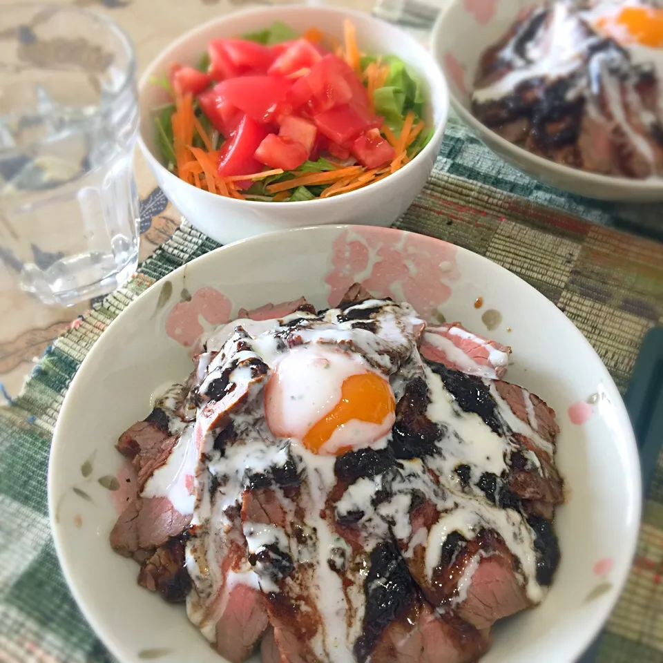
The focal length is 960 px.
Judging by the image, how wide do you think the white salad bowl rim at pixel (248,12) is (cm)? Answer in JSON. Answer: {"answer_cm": 13.2}
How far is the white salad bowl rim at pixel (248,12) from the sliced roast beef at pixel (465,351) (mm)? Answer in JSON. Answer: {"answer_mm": 189}
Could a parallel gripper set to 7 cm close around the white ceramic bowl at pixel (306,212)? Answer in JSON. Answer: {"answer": false}
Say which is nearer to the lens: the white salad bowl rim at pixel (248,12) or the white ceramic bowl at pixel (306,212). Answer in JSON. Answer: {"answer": "white ceramic bowl"}
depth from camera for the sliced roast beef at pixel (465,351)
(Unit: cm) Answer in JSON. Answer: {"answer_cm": 35.6}
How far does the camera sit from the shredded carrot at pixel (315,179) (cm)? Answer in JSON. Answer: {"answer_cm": 38.6}
